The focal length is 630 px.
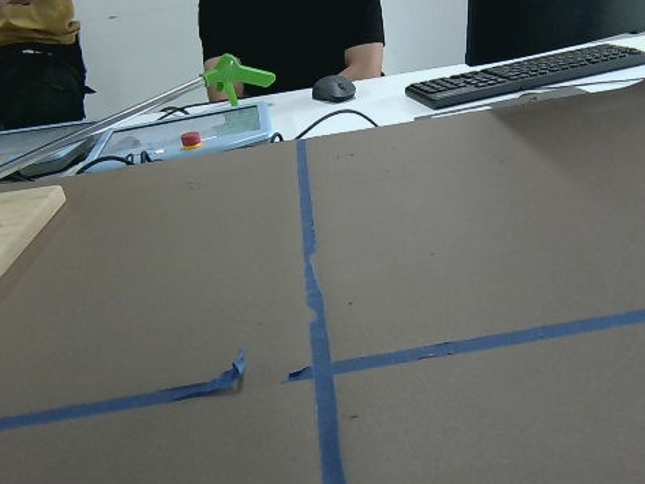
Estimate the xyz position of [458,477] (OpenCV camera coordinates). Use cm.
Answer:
(5.5, 9.4, 25.5)

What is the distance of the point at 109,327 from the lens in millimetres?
395

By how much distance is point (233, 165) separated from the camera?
0.640 meters

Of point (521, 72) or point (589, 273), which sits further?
point (521, 72)

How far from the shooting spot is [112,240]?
0.515m

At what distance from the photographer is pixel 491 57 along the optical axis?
72.6 cm

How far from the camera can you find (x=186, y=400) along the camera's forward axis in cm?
32.3

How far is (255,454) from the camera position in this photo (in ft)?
0.928

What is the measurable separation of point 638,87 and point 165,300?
0.550 m

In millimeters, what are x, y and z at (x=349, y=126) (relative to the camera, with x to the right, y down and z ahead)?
(46, -196, 1057)

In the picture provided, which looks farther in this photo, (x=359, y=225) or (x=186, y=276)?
(x=359, y=225)

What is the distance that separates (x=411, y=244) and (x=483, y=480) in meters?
0.204

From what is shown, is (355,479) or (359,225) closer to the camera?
(355,479)

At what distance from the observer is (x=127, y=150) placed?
3.304 ft

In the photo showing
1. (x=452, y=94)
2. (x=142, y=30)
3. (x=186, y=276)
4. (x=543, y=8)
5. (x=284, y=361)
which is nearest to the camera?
(x=284, y=361)

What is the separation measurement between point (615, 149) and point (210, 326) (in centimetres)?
37.6

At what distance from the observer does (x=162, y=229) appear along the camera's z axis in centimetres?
52.0

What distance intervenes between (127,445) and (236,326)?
0.097 meters

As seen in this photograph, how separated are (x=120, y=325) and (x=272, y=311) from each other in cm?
9.6

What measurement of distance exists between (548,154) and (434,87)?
1.982 ft

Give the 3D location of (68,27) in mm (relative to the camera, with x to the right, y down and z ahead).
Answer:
(-685, -578, 1690)

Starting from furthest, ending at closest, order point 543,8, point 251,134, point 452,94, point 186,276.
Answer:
point 452,94 → point 251,134 → point 543,8 → point 186,276

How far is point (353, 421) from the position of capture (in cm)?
29.2
